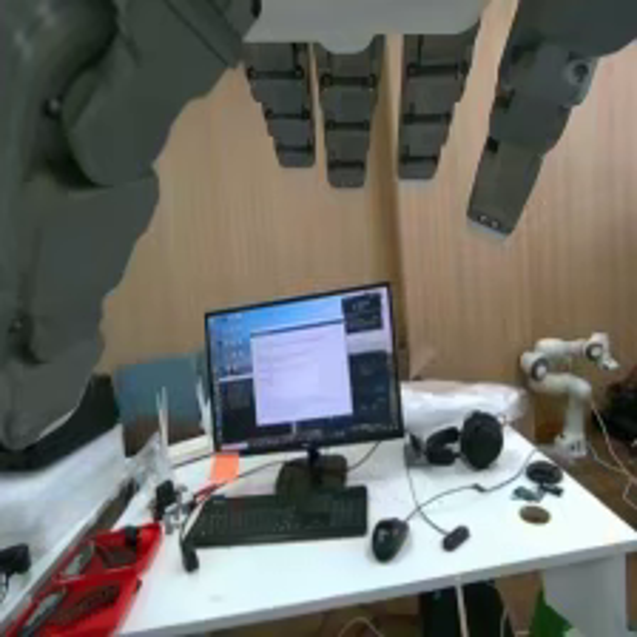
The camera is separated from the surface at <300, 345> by 110 cm.
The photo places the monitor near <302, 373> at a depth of 110 cm.
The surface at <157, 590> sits 81 cm from the camera.
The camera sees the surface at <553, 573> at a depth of 78 cm.
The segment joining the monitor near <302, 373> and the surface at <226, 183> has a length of 193 cm.
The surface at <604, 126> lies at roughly 262 cm from the camera.
